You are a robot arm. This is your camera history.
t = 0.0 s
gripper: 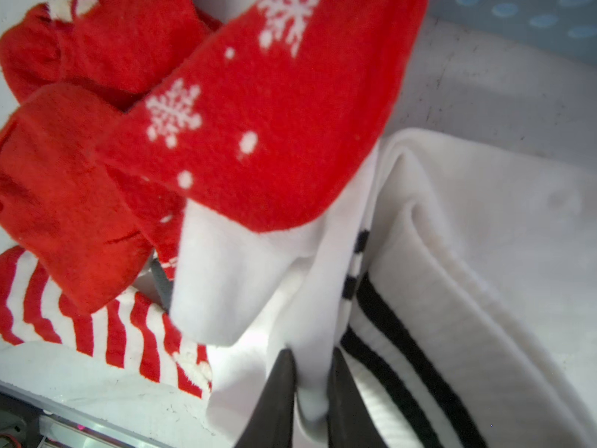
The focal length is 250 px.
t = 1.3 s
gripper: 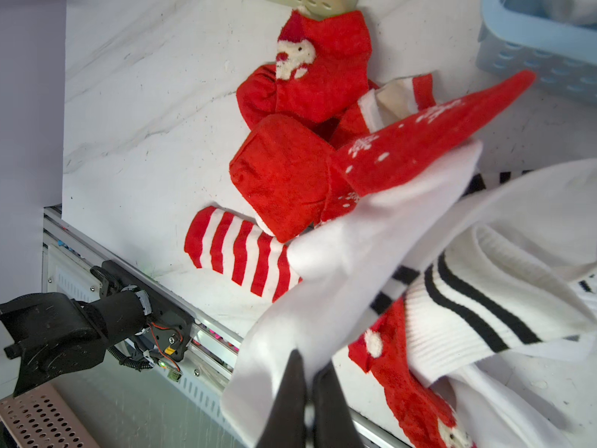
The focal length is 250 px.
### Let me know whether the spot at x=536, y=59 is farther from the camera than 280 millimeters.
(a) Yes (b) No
(b) No

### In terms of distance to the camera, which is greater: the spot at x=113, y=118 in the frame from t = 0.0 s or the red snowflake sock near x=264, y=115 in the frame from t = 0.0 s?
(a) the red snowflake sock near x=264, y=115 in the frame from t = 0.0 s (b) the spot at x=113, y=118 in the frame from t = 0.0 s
(b) the spot at x=113, y=118 in the frame from t = 0.0 s

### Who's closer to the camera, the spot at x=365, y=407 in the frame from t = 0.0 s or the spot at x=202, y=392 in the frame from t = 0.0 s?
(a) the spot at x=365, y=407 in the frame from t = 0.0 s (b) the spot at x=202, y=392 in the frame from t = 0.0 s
(a) the spot at x=365, y=407 in the frame from t = 0.0 s

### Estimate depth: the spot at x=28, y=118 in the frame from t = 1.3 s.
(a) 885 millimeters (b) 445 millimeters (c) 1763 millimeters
(b) 445 millimeters

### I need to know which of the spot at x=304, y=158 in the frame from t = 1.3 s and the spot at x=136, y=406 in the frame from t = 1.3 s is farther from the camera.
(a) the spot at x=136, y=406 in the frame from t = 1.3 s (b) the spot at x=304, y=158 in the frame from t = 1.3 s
(a) the spot at x=136, y=406 in the frame from t = 1.3 s

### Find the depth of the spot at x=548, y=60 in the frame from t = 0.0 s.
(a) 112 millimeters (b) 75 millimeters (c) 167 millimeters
(a) 112 millimeters

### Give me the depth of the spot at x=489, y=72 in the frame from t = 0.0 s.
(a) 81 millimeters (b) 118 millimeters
(b) 118 millimeters

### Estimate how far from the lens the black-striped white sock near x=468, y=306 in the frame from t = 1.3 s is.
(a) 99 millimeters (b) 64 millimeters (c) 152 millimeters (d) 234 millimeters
(c) 152 millimeters

